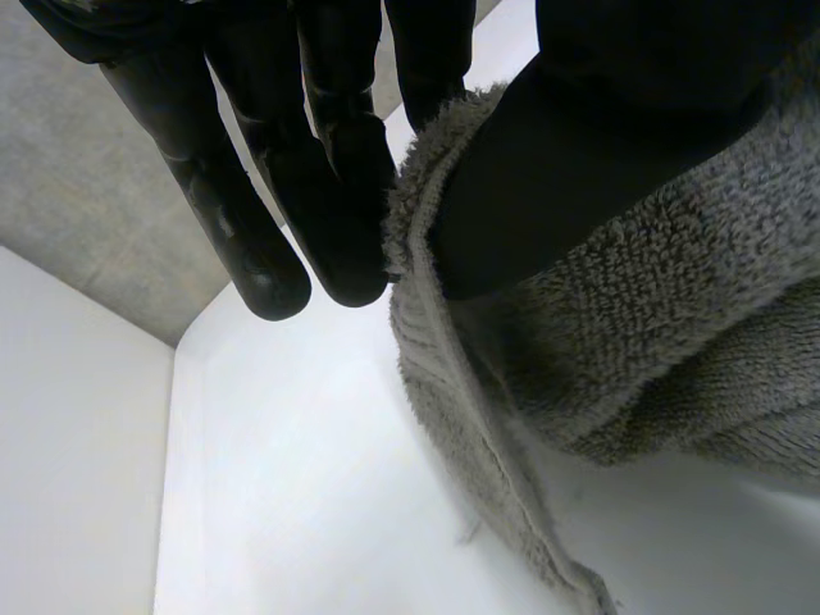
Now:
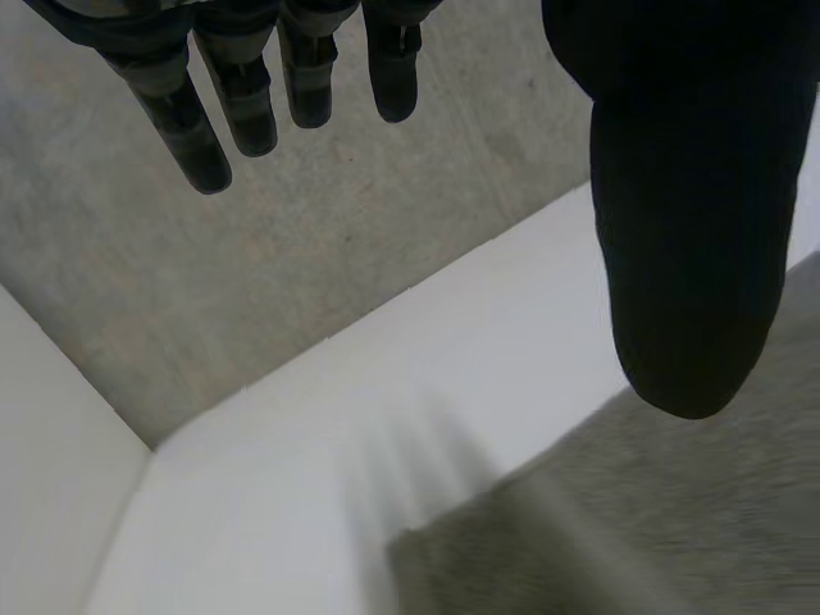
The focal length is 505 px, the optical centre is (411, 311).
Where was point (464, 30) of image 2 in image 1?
out of view
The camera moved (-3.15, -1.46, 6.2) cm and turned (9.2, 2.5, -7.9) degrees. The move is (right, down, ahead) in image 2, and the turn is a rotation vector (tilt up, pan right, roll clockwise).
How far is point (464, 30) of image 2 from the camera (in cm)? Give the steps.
Same point in image 1: out of view, so can't triangulate
Estimated depth ≈ 62.0 cm
